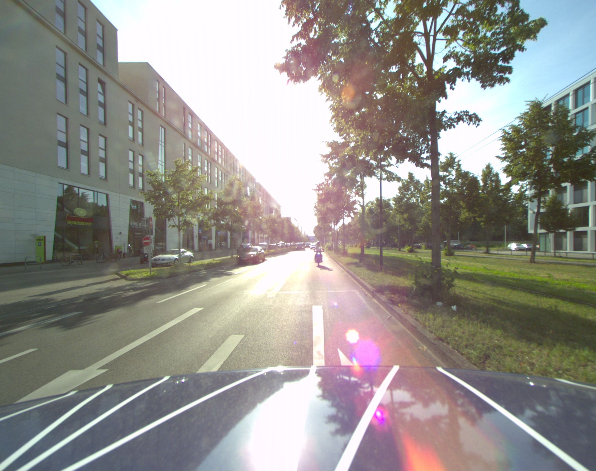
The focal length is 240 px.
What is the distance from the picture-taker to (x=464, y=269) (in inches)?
500

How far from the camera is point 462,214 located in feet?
121

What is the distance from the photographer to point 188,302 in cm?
771

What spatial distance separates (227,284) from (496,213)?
119 ft

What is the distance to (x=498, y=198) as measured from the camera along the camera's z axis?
30915 mm

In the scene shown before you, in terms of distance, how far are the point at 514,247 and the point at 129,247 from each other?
74.2 meters

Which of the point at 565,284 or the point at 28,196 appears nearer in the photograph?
the point at 565,284

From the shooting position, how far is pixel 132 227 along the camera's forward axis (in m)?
30.8

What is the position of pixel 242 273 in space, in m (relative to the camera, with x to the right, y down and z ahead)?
(-3.25, 2.28, 14.87)

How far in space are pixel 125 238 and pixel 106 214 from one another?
11.6 feet

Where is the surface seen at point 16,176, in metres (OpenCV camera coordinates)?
(-20.45, -4.22, 19.56)

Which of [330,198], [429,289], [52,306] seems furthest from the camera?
[330,198]

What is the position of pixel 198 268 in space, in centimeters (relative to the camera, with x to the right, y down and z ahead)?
(-657, 225, 1687)

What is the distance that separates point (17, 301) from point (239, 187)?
20346mm

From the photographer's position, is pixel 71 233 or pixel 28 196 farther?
pixel 71 233

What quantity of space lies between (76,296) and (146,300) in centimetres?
334

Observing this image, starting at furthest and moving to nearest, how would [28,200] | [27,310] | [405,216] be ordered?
1. [405,216]
2. [28,200]
3. [27,310]

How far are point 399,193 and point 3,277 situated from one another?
37.2 meters

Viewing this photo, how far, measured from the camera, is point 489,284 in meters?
8.54

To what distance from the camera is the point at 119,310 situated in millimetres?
7054

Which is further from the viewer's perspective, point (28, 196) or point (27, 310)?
point (28, 196)

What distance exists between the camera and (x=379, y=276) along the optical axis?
1049cm

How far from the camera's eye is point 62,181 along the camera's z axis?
22.7 meters
